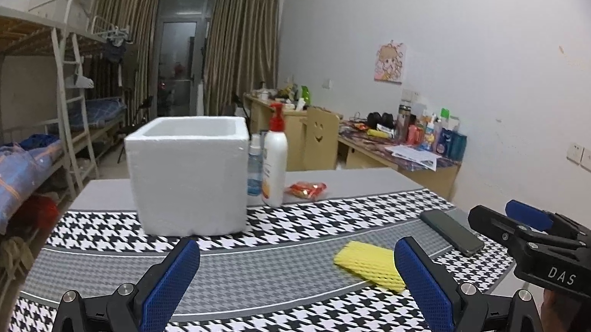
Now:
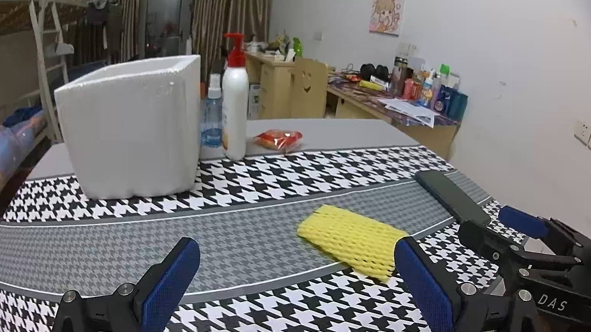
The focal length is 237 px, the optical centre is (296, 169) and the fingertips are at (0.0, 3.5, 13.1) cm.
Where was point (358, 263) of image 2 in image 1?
[380, 280]
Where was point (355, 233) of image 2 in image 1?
[377, 259]
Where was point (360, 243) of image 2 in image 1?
[381, 265]
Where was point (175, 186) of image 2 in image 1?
[232, 227]
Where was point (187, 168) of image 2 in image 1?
[240, 213]
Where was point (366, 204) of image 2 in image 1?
[382, 240]
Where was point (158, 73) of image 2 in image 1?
[227, 140]
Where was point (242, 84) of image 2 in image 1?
[283, 146]
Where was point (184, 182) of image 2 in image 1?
[238, 225]
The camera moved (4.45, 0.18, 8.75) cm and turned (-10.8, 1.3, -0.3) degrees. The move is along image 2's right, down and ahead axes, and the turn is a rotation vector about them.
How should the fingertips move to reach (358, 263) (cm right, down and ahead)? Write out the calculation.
In image 1: (380, 280)
Lens distortion: too large to triangulate
Depth ≈ 21.2 cm
Right of the camera ≈ 6.0 cm
Down from the camera ≈ 9.1 cm
From the fingertips = (right, down, depth) − fingertips = (6.0, 9.1, 21.2) − (0.0, 3.5, 13.1) = (6.0, 5.6, 8.1) cm
Between the fingers? no
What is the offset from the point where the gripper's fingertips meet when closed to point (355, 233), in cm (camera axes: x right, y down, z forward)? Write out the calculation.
In image 1: (377, 259)
Lens distortion: too large to triangulate
Depth ≈ 23.3 cm
Right of the camera ≈ 6.1 cm
Down from the camera ≈ 6.6 cm
From the fingertips = (right, down, depth) − fingertips = (6.1, 6.6, 23.3) − (0.0, 3.5, 13.1) = (6.1, 3.1, 10.2) cm
Between the fingers? no
